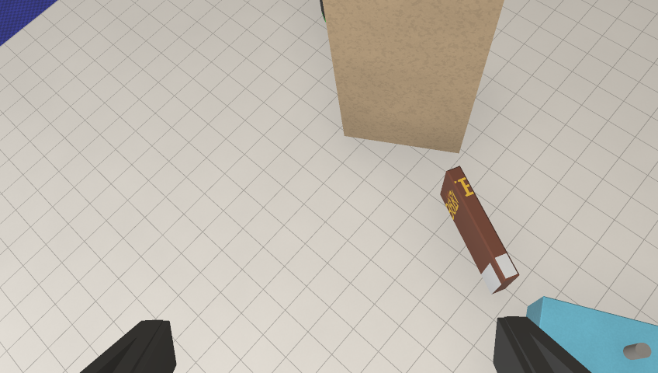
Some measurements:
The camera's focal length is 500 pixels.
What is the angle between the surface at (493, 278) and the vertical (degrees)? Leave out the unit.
0
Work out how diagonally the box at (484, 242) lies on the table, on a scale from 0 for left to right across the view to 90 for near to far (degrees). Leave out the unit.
69
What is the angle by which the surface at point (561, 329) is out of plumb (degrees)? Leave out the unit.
90
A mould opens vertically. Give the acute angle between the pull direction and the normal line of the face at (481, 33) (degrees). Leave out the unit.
90
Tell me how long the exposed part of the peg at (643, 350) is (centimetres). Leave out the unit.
1
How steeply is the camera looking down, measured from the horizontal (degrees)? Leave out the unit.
67
